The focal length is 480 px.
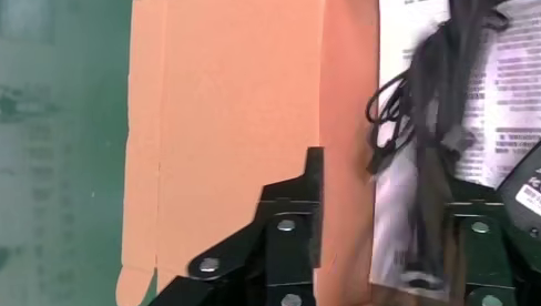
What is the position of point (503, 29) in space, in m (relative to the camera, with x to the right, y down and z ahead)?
(0.118, -0.063, 0.230)

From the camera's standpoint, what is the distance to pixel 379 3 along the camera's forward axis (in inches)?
11.40

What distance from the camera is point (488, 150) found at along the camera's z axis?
9.38 inches

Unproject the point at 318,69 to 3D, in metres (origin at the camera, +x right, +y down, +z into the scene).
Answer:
(0.029, -0.048, 0.278)

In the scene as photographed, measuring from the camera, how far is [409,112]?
0.267m

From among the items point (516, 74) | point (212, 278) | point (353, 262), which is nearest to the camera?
point (212, 278)

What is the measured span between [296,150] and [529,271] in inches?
7.80

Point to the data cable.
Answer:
(434,111)

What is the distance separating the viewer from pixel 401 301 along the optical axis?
11.09 inches

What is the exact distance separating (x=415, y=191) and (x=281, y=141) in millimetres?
88

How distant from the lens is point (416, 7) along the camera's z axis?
0.885 ft

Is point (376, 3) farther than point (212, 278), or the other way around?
point (376, 3)

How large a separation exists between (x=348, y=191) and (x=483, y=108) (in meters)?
0.095

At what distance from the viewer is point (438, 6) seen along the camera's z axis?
25.9cm

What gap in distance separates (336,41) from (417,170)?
89mm

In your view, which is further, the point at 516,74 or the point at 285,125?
the point at 285,125

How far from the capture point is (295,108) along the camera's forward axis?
0.294 meters

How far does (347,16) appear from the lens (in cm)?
28.3
